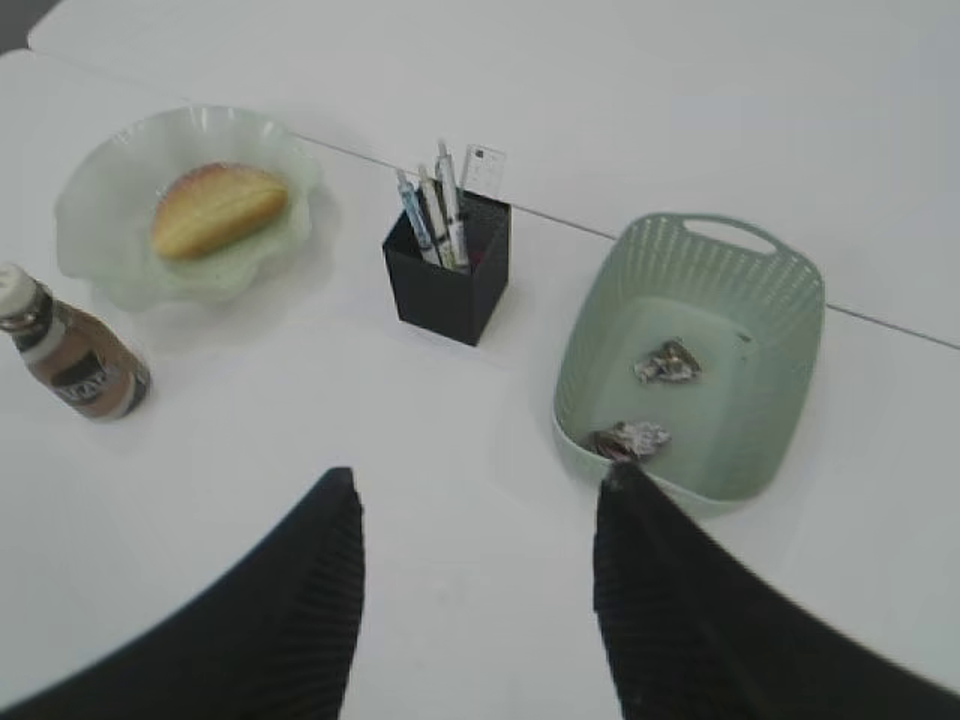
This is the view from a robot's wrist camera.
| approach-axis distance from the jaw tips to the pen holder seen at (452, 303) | 41.3 centimetres |
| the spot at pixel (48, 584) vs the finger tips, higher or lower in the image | lower |
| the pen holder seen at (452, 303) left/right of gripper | left |
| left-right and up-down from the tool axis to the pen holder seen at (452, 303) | 1.1 centimetres to the left, 13.6 centimetres down |
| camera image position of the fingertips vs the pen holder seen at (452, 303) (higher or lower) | lower |
